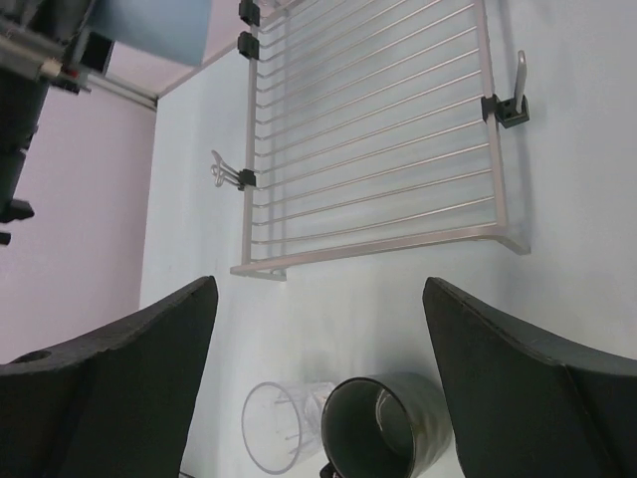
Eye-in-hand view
1. Looking at this photo, what's the depth of the tumbler located at 284,429?
43 cm
2. From where the camera stands, is the dark grey mug located at 383,433 or the point at 124,119 closer?
The dark grey mug located at 383,433
3. I need to know which of the rack located at 378,139 and the point at 494,252 is farther from the camera.
The rack located at 378,139
4. Let me know the depth of the point at 480,230.
28 cm
5. Tell me the distance from the viewpoint to the point at 36,222.
70 cm
6. Which has the larger distance to the camera, the point at 297,81 or the point at 345,413?
The point at 297,81
7. Camera-to-point at 79,166 range?
77 cm
8. Find the distance between the rack located at 378,139 and the tumbler located at 284,429.
35 cm
